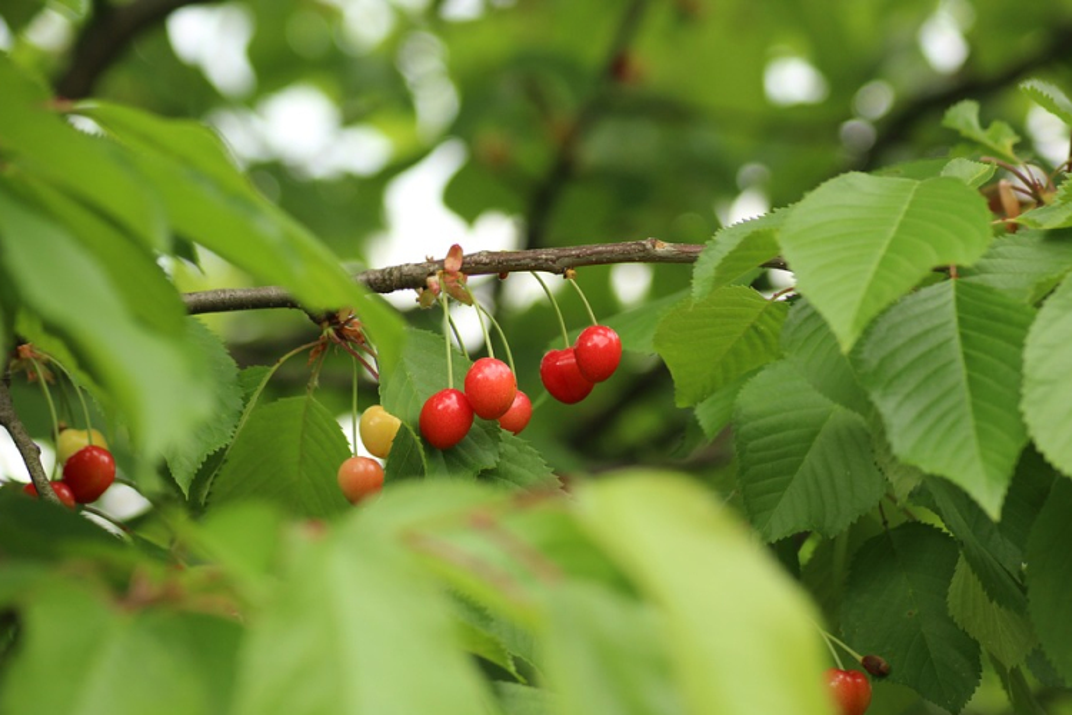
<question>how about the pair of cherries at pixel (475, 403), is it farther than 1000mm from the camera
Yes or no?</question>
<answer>no</answer>
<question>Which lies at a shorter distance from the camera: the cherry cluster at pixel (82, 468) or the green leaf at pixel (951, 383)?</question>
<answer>green leaf</answer>
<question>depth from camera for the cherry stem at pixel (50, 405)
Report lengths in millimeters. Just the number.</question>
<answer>751</answer>
